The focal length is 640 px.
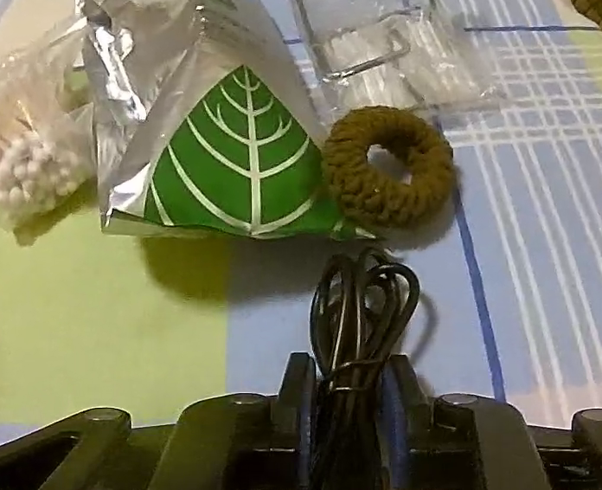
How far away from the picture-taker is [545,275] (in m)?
0.19

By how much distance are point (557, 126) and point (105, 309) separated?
174 millimetres

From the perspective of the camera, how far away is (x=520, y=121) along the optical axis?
0.754 ft

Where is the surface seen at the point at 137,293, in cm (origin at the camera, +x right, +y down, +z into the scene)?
(-5.2, 1.6, 19.8)

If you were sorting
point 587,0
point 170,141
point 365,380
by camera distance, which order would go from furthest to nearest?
point 587,0, point 170,141, point 365,380

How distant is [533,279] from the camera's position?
187mm

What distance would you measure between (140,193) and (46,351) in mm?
60

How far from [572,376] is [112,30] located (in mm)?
210

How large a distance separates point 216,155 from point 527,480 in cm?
13.7

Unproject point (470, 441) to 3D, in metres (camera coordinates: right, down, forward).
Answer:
(0.023, 0.028, 0.086)

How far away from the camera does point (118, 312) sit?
0.20 m

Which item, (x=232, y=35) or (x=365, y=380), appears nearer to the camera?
(x=365, y=380)

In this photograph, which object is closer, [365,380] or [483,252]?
[365,380]

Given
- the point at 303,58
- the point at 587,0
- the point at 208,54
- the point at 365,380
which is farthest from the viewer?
the point at 587,0

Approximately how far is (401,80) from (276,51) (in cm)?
4.8

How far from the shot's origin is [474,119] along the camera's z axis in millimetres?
233

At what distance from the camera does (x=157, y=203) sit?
0.17 metres

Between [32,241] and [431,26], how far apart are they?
16.8cm

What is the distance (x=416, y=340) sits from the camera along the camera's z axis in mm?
179

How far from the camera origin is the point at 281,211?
188mm

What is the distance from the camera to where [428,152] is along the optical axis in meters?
0.20

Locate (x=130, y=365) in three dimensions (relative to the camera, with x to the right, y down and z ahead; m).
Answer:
(-0.050, 0.035, 0.183)

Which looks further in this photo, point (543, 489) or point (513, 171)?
point (513, 171)
